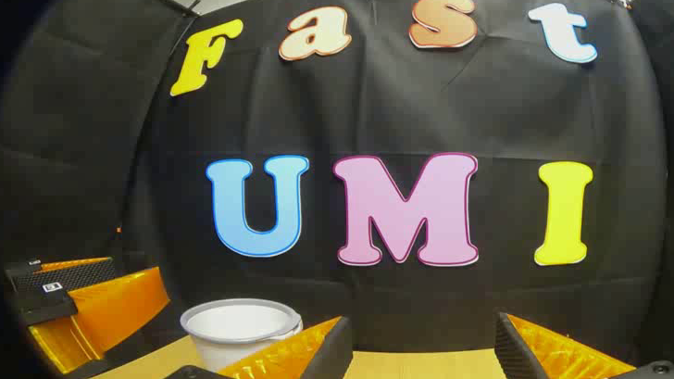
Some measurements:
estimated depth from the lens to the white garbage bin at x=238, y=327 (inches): 20
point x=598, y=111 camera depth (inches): 21
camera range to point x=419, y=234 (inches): 25
